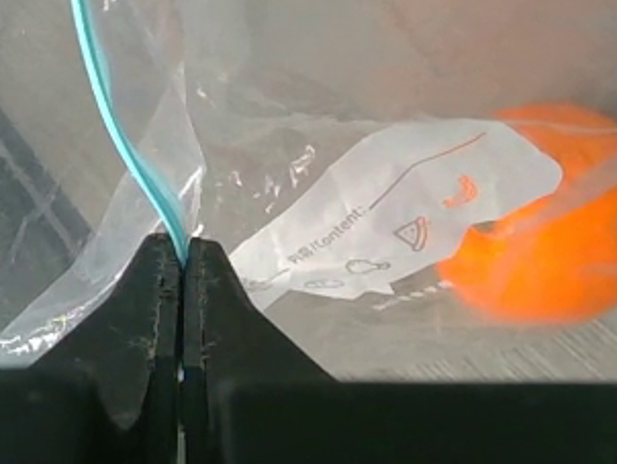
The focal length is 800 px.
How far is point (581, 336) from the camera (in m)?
0.299
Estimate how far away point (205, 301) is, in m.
0.107
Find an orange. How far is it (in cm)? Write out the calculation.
Pixel: (556, 246)
Opposite edges: (523, 321), (606, 117)
Size in the image = √((606 − 523)² + (321 − 117)²) = 220 px
Real size ≈ 8.0 cm
Depth = focal length × real size / size in the image = 800 × 8.0 / 220 = 29.1 cm
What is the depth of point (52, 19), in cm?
54.1
